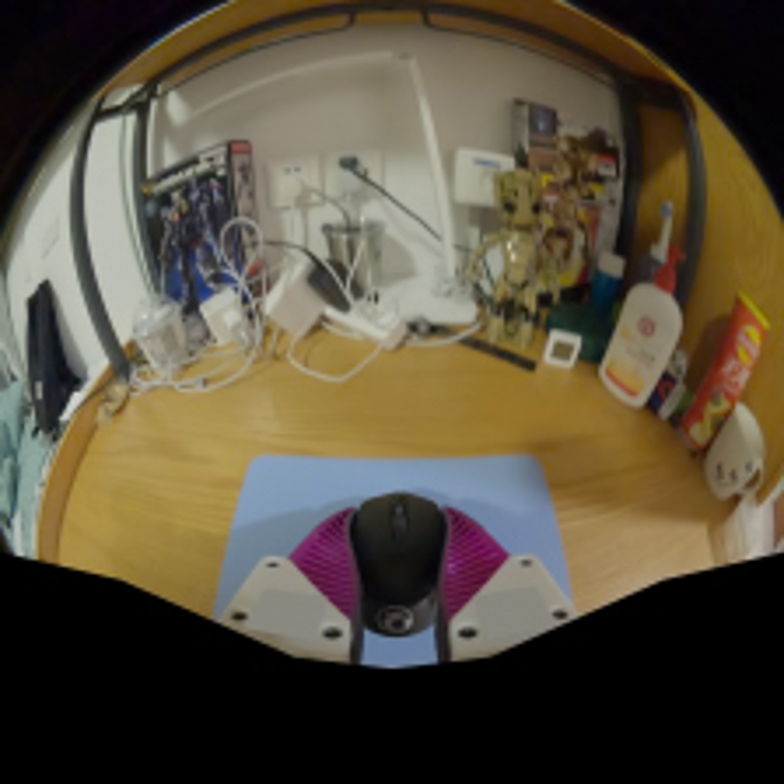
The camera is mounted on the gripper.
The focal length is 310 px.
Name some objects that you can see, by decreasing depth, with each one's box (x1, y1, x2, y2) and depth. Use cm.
- white power adapter: [200, 287, 252, 346]; 37.9 cm
- white power adapter: [266, 262, 326, 340]; 36.6 cm
- gold robot figurine: [466, 168, 542, 350]; 36.3 cm
- white power strip: [326, 304, 410, 350]; 35.5 cm
- small white square device: [542, 329, 581, 368]; 34.0 cm
- small white square device: [455, 147, 514, 206]; 33.5 cm
- blue model kit box: [144, 140, 262, 315]; 31.6 cm
- blue mouse pad: [214, 455, 570, 668]; 23.3 cm

